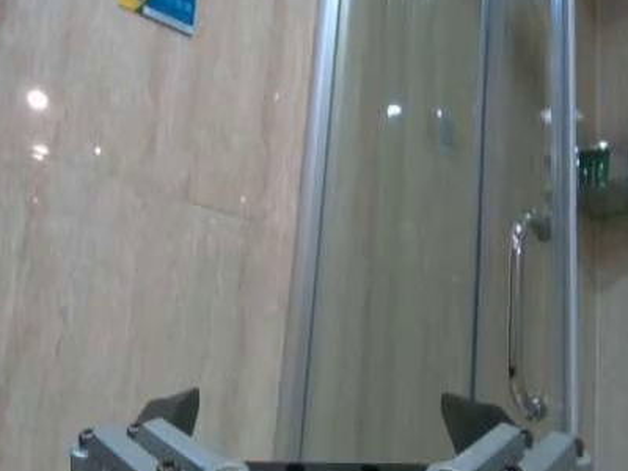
The estimated depth of the point at (275, 415) from the camera is 83.7 cm.
Going straight from the point at (319, 94) to the point at (459, 220) covers 38.9 cm.
The point at (245, 366) is at a depth of 82.3 cm.
Measured from the camera, the point at (319, 94) is 92.3 cm away.
The point at (459, 220) is at a depth of 61.7 cm.
Of the point at (336, 269) and the point at (474, 248), the one nearer the lens is the point at (474, 248).
From where the picture was taken, the point at (264, 73) is about 89.6 cm away.
